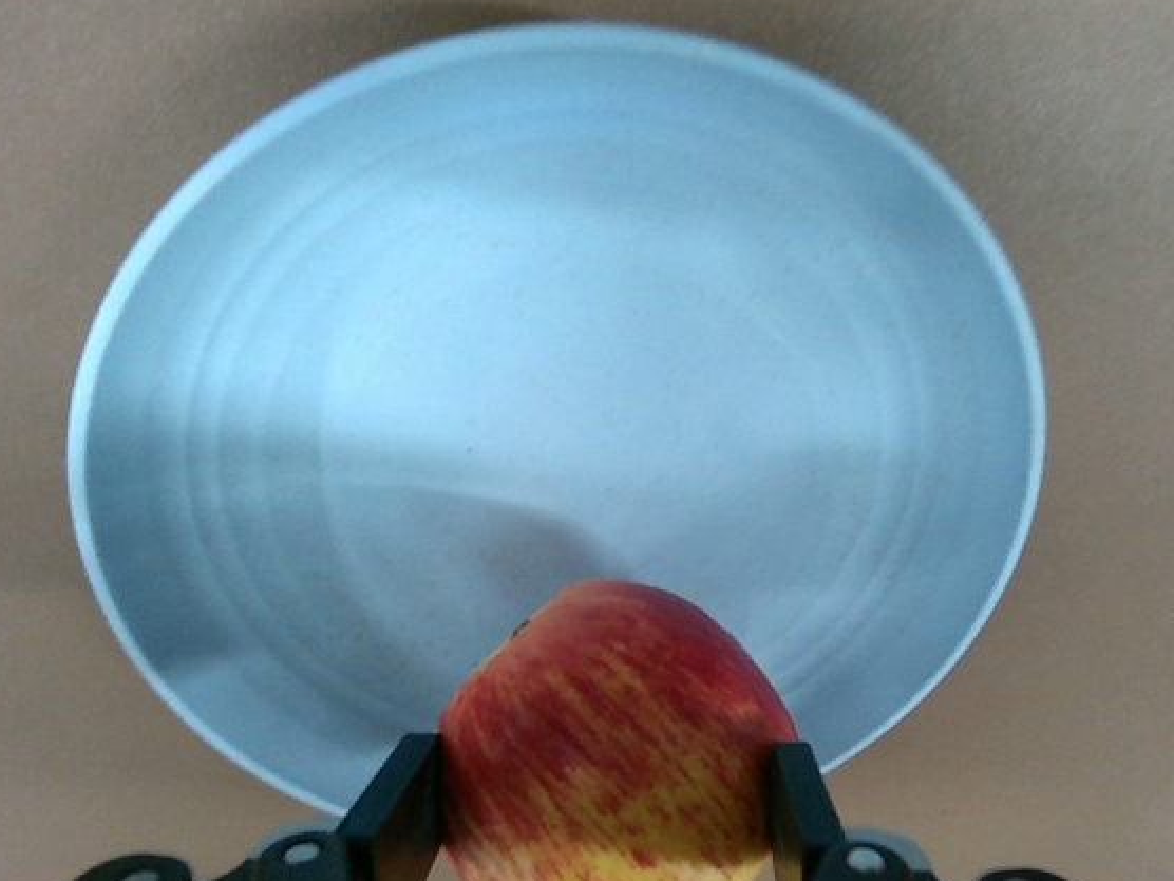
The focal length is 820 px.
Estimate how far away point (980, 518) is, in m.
0.197
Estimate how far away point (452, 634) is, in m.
0.209
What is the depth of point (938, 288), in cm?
17.0
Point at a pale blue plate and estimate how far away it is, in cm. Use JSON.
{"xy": [566, 362], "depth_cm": 17.6}
